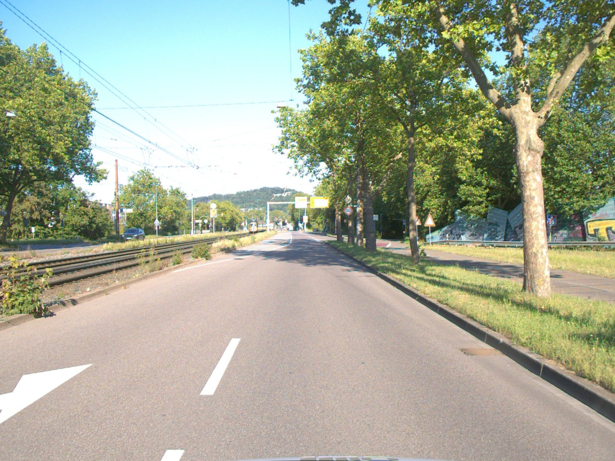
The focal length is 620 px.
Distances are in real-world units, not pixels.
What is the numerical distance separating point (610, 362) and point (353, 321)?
4726mm

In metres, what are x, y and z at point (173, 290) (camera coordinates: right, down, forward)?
(-3.24, 1.39, 15.12)

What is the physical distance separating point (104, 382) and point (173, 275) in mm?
13304

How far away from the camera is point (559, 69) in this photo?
39.7 feet

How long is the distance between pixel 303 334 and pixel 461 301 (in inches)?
147

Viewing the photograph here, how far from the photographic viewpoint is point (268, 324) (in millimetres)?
10004

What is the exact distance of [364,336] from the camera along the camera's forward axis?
8934 millimetres

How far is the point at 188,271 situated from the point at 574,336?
1600 cm

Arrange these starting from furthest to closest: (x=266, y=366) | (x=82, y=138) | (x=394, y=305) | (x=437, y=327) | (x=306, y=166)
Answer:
(x=82, y=138) > (x=306, y=166) > (x=394, y=305) > (x=437, y=327) > (x=266, y=366)

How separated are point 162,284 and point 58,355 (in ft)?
30.7

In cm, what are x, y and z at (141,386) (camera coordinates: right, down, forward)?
(-162, 145, 609)

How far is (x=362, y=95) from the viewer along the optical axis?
2801 centimetres

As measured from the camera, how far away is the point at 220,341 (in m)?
8.49

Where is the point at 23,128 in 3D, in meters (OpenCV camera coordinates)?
(-21.75, -7.43, 47.78)

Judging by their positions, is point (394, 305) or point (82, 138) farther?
point (82, 138)

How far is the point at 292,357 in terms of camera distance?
7.42 metres

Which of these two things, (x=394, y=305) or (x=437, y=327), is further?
(x=394, y=305)

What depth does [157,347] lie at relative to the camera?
800cm

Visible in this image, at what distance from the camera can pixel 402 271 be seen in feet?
64.1

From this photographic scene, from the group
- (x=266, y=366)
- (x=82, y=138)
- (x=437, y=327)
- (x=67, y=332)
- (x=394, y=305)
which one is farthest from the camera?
(x=82, y=138)

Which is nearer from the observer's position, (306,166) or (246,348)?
(246,348)

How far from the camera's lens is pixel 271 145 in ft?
161

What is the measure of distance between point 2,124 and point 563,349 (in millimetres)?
47319
